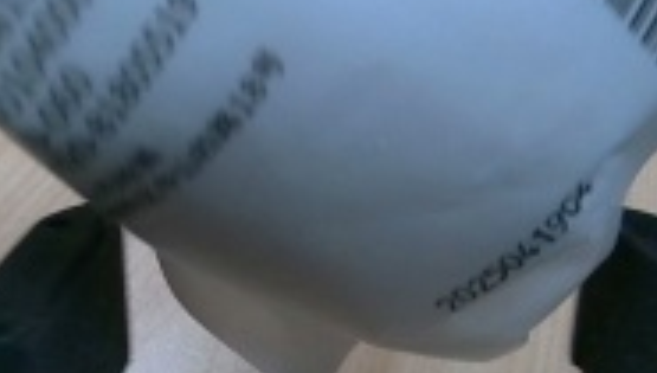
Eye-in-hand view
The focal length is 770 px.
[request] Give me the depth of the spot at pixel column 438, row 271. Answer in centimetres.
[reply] 7.4
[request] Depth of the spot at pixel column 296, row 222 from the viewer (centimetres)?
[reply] 6.8
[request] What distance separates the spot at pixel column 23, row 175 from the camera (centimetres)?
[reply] 20.5
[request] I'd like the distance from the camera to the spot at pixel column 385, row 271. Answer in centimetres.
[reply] 7.3
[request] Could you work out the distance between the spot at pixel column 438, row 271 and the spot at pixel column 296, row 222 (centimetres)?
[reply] 1.6
